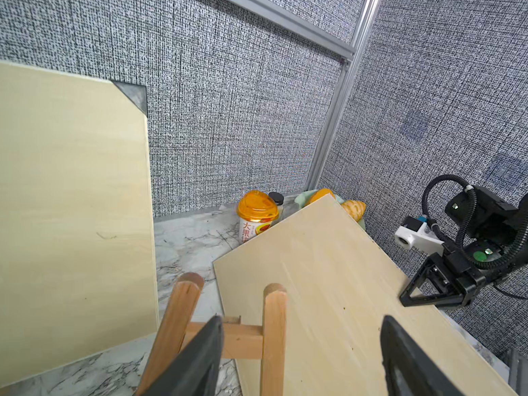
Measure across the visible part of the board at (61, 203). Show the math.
Real size: about 30.2 cm
Endpoints: (61, 73), (61, 365)
Size in pixels = 365 - 73 = 292 px
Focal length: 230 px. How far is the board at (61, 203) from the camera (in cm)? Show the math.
Depth = focal length * real size / size in pixels = 230 * 30.2 / 292 = 23.8 cm
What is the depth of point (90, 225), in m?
0.259
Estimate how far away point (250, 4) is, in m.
0.444
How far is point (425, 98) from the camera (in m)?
0.587
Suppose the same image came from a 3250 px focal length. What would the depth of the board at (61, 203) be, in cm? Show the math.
Depth = focal length * real size / size in pixels = 3250 * 30.2 / 292 = 336.1 cm
